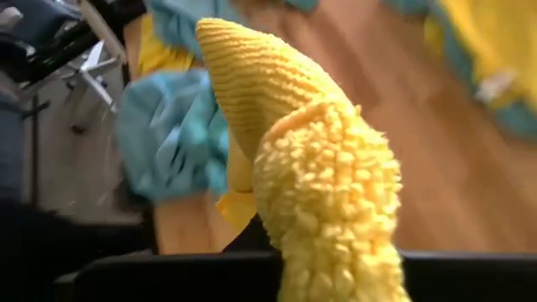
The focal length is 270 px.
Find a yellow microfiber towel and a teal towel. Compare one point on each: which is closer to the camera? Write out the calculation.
Yellow microfiber towel: at (320, 156), depth ≈ 6.9 cm
Teal towel: at (170, 124), depth ≈ 36.4 cm
Depths: 6.9 < 36.4
Closer: yellow microfiber towel
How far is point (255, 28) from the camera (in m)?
0.500
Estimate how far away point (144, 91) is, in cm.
39.0
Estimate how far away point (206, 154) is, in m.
0.330
